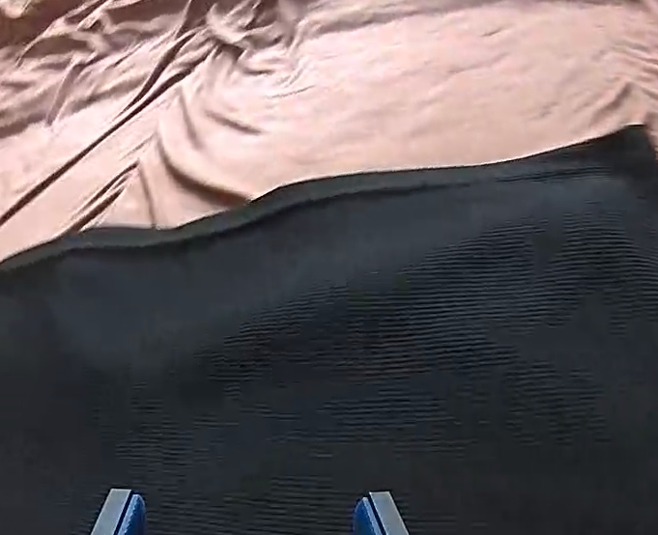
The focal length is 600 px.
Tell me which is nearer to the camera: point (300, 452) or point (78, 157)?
point (300, 452)

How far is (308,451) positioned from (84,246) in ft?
0.799

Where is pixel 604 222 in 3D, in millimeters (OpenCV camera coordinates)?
(148, -28, 307)

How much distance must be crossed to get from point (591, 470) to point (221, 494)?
0.160 m

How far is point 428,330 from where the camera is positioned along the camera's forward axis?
283mm

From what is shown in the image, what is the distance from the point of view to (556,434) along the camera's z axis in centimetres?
23.9

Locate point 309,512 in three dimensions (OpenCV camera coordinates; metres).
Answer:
(-0.007, 0.101, 0.241)

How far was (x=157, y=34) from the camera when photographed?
0.717 meters

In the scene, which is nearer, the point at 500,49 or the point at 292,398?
the point at 292,398

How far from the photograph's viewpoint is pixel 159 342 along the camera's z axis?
32.7cm

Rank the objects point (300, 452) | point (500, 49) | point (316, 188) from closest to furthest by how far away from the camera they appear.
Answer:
1. point (300, 452)
2. point (316, 188)
3. point (500, 49)

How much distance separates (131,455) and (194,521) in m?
0.055

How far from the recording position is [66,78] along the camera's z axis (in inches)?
28.26

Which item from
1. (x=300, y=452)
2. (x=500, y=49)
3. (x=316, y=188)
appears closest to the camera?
(x=300, y=452)

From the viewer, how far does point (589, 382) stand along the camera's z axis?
24.9cm

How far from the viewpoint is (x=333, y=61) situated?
1.847ft

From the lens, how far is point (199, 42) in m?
0.662

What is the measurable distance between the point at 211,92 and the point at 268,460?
0.424 meters

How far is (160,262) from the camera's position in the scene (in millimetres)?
373

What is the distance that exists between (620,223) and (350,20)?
1.322ft

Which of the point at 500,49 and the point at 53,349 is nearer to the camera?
the point at 53,349

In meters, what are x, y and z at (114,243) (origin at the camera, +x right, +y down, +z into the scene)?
(-0.146, -0.019, 0.404)

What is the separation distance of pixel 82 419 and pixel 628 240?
30.8cm
